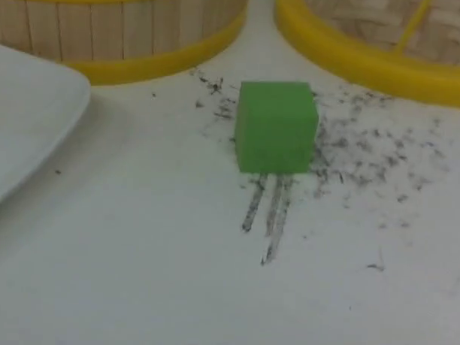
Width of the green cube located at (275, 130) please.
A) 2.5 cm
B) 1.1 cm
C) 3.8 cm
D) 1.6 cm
C

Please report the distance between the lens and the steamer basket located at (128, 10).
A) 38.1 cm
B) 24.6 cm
A

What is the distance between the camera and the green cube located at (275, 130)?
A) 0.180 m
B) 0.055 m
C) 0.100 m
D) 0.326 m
D

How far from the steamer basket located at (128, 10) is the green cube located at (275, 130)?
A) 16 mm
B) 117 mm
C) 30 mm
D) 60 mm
B

